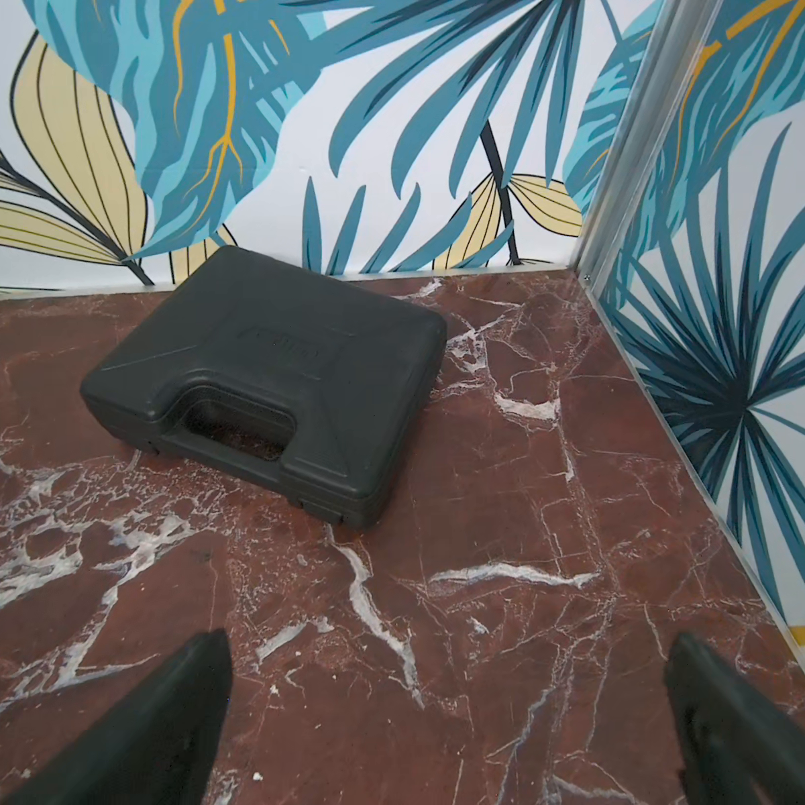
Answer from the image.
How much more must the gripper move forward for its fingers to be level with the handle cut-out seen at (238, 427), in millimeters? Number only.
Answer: 242
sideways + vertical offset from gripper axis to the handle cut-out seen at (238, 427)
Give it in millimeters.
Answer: left by 161; down by 90
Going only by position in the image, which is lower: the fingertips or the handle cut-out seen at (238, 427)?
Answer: the fingertips
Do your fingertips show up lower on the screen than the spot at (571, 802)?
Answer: no
